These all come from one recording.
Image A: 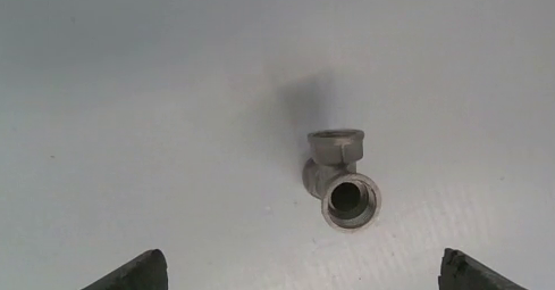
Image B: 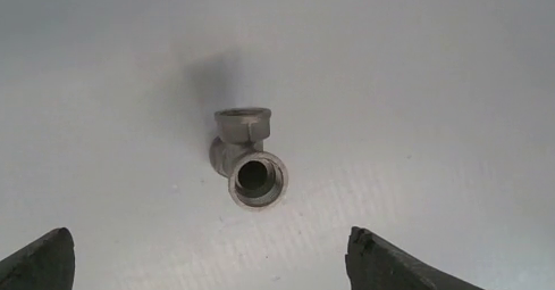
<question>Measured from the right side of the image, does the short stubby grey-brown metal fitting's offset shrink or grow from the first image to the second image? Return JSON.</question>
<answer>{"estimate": "grow"}</answer>
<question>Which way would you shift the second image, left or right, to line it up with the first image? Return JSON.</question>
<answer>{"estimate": "right"}</answer>
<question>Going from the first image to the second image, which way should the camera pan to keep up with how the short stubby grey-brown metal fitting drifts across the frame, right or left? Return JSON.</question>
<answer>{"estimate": "left"}</answer>
